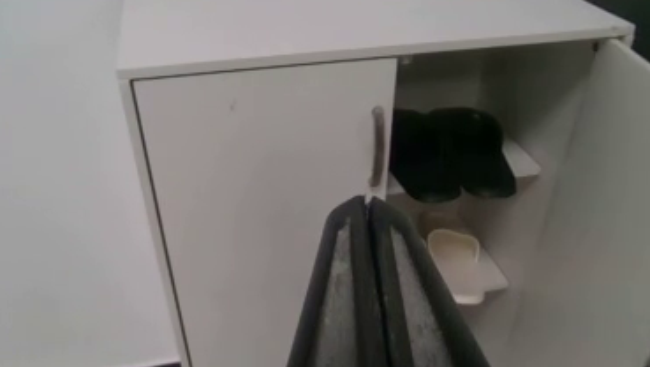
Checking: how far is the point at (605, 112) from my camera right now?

The point at (605, 112) lies at roughly 62.2 centimetres from the camera.

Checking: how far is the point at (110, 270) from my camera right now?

The point at (110, 270) lies at roughly 90.7 centimetres from the camera.

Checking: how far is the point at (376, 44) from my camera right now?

The point at (376, 44) lies at roughly 51.9 centimetres from the camera.

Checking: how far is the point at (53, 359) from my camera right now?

The point at (53, 359) lies at roughly 97.7 centimetres from the camera.

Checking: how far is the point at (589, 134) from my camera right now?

The point at (589, 134) lies at roughly 64.8 centimetres from the camera.

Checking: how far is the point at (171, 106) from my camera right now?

The point at (171, 106) lies at roughly 49.6 centimetres from the camera.

